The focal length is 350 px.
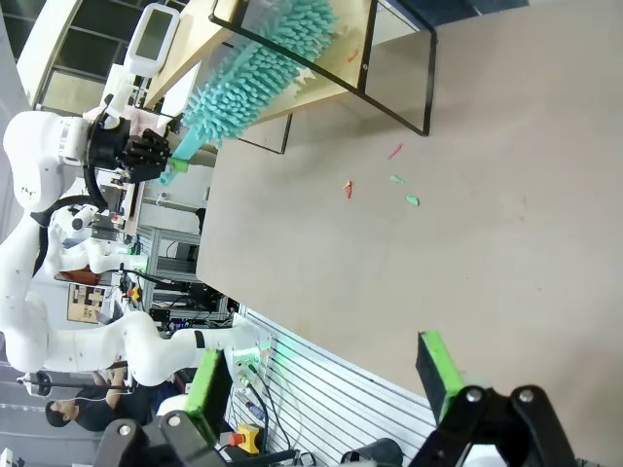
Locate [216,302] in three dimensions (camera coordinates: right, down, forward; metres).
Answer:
(-0.750, 0.485, 2.652)

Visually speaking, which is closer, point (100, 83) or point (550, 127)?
point (550, 127)

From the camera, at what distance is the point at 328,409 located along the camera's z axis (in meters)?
0.776

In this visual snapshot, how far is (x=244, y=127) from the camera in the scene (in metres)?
0.517

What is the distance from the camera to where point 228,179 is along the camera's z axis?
1.036 meters

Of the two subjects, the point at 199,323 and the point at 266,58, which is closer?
the point at 266,58

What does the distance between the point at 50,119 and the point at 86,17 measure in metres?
5.360

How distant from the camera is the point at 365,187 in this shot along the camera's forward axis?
0.595 metres

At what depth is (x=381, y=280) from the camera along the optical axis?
542 mm

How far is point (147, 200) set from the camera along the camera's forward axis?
223.1cm

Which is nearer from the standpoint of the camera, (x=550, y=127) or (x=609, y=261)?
(x=609, y=261)

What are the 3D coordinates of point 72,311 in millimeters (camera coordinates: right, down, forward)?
(-2224, 664, 2674)

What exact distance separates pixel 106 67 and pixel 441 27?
17.603ft

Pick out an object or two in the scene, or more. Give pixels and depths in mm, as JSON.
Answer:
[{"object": "shelf", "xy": [321, 94], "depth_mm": 457}]

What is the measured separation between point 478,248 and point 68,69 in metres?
5.695

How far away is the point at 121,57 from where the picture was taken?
165.94 inches

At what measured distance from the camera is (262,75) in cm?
45.6

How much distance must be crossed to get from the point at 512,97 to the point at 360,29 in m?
0.228
